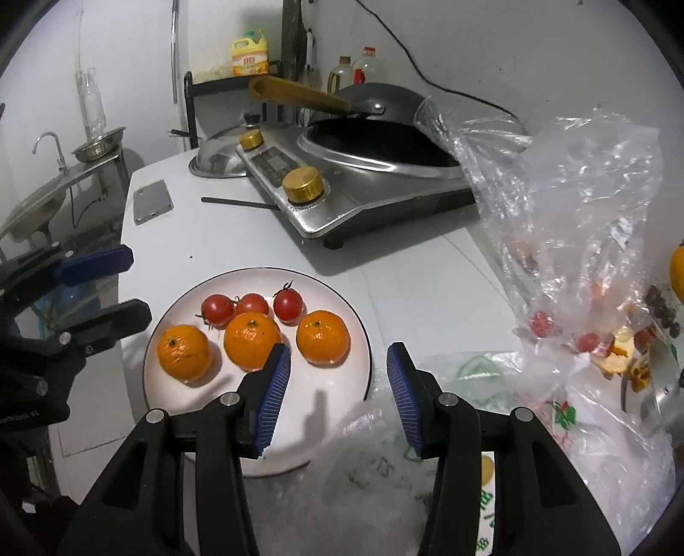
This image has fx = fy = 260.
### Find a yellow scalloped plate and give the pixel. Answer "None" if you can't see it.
None

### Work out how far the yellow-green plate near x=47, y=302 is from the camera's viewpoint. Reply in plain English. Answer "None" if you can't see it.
None

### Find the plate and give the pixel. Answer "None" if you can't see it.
x=303, y=399

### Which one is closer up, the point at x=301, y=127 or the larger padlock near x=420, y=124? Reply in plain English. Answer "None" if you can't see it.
None

